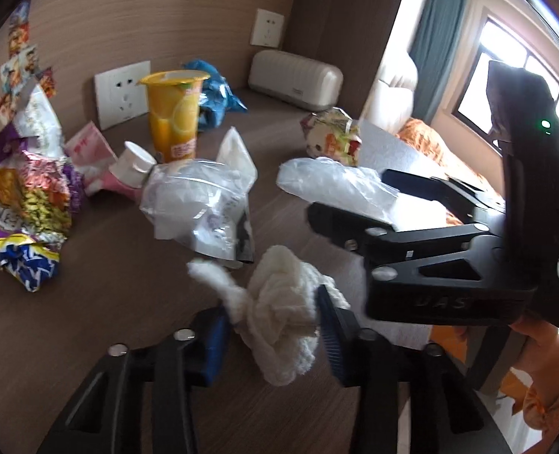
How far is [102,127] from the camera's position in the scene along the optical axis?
0.22 meters

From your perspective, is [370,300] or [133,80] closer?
[370,300]

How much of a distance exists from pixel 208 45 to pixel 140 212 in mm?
320

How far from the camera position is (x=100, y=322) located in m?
0.09

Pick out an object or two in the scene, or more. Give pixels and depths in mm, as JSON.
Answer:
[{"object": "crumpled white tissue", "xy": [284, 320], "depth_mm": 94}, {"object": "brown tabletop", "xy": [86, 323], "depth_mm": 88}]

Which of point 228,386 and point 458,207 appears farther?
point 458,207

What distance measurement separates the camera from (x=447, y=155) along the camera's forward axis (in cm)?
132.2

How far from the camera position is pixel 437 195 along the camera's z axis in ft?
0.49

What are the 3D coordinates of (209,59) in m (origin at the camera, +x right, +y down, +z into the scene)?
(-0.117, -0.290, 0.304)

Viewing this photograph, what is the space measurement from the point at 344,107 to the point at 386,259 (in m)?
0.45

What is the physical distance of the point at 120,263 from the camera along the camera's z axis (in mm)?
121

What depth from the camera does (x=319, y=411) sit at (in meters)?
0.09

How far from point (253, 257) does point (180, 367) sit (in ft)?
0.31

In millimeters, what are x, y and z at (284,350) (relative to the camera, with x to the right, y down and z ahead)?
(2, 54, 91)

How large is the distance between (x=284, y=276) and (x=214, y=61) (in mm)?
398

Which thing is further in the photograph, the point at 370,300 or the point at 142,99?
the point at 142,99

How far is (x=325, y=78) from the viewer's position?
0.33 metres

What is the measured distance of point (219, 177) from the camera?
0.398ft
